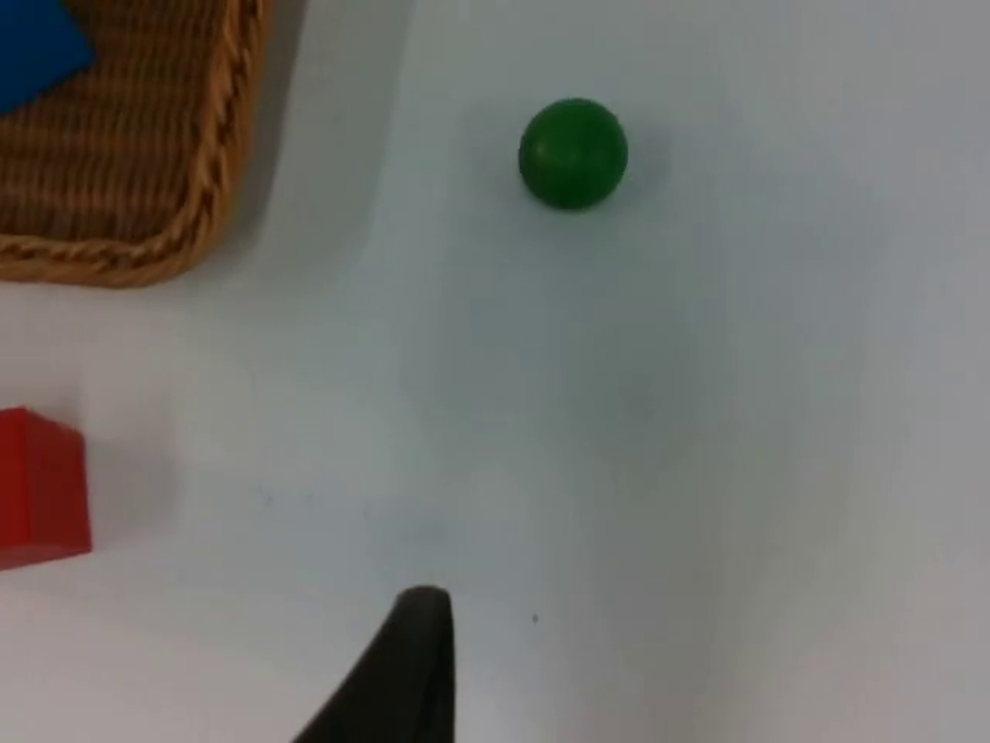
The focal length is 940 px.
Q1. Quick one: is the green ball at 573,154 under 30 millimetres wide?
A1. No

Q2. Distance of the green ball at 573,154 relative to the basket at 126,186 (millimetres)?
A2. 184 millimetres

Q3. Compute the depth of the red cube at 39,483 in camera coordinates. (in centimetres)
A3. 33.5 centimetres

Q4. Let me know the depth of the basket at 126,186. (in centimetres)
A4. 39.2 centimetres

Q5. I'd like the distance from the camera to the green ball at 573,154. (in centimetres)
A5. 37.0 centimetres

